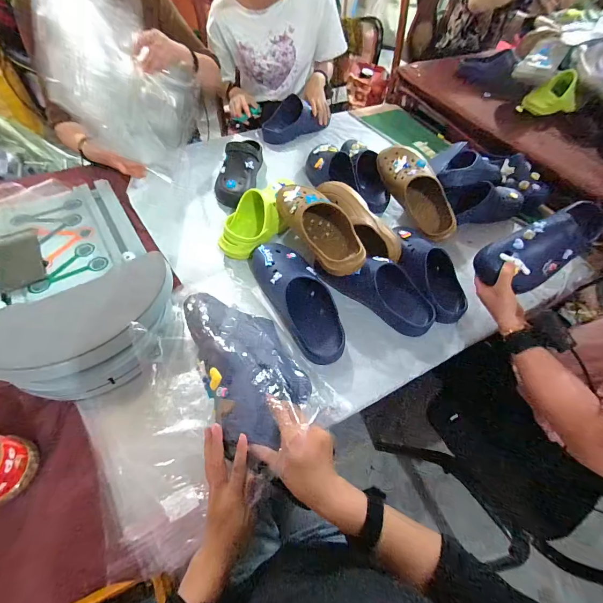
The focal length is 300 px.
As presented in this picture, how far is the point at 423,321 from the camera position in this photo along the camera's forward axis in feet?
2.059

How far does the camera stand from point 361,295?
64.9 cm

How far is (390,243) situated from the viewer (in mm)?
666

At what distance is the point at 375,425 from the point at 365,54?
162.7 cm

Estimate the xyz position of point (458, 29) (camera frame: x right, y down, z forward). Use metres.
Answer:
(0.652, -1.129, 1.259)

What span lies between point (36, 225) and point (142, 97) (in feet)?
1.229

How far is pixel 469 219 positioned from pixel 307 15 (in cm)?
79.1

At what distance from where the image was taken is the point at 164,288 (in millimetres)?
565

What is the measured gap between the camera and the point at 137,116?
0.693 meters

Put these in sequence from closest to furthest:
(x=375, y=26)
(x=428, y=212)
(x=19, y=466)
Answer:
(x=19, y=466) < (x=428, y=212) < (x=375, y=26)

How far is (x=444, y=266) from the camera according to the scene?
2.124ft

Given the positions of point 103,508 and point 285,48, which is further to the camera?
point 285,48

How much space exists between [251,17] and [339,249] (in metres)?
0.837

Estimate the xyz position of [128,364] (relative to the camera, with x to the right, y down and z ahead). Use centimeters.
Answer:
(-29.2, 10.6, 51.2)

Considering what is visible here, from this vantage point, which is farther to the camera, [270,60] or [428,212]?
[270,60]

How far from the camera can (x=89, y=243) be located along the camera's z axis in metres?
0.648

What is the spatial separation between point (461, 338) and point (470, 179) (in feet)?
1.324

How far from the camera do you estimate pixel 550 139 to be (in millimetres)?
865

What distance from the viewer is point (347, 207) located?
71.2 centimetres

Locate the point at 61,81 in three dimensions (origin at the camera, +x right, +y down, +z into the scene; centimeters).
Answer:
(-45.5, -41.7, 57.5)

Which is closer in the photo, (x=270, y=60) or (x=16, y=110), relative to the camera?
(x=270, y=60)

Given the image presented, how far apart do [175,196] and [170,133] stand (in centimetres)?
18.3

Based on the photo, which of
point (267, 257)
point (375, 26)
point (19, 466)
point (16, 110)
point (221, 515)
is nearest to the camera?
point (221, 515)
